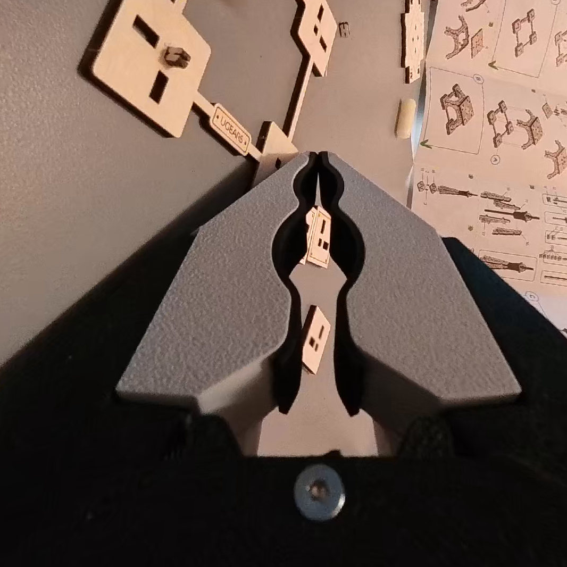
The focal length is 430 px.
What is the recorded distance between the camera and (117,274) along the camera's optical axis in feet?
0.308

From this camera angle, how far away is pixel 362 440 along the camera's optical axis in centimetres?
29.9

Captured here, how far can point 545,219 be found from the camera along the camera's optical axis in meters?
0.327

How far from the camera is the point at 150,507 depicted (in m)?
0.056

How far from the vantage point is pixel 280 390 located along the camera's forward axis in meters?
0.082

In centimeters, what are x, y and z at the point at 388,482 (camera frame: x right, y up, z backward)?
(1.3, -2.2, -5.6)

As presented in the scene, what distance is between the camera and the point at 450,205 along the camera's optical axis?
1.056 feet

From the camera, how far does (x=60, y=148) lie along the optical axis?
2.99 inches

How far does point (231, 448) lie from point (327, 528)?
1.7 centimetres

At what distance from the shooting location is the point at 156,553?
5.3cm

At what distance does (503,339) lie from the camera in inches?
2.87

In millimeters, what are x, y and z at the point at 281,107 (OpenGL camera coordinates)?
(0, 60, -135)

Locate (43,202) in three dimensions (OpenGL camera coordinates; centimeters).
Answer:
(-4.1, 1.5, -7.6)
